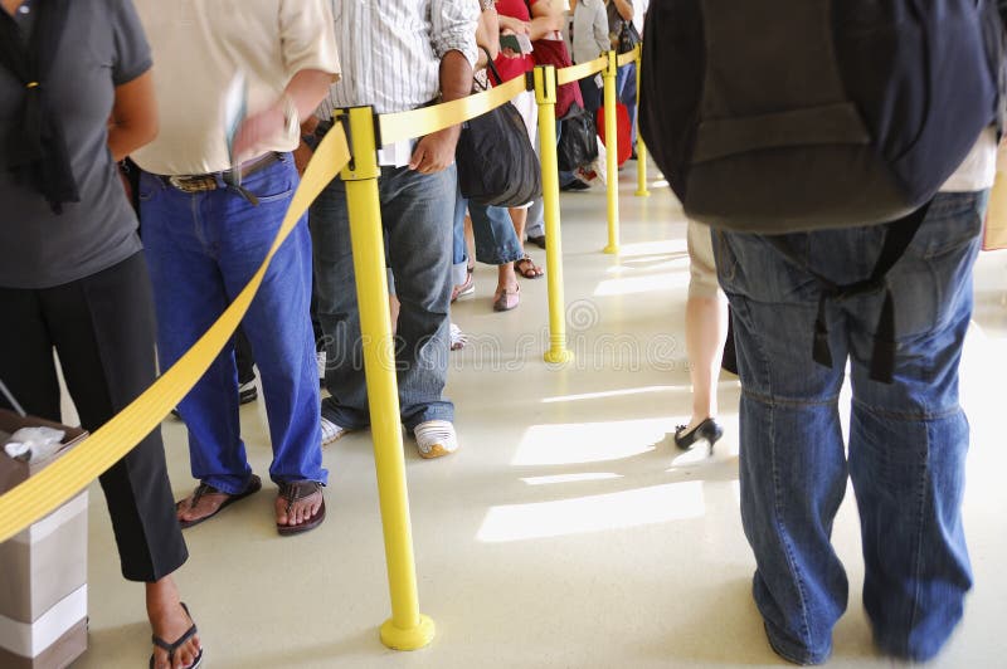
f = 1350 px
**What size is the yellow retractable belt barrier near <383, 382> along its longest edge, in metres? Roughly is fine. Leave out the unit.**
1.0

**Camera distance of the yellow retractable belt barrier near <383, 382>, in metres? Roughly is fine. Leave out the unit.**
2.6

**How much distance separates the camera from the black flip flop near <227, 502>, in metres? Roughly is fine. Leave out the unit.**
3.3

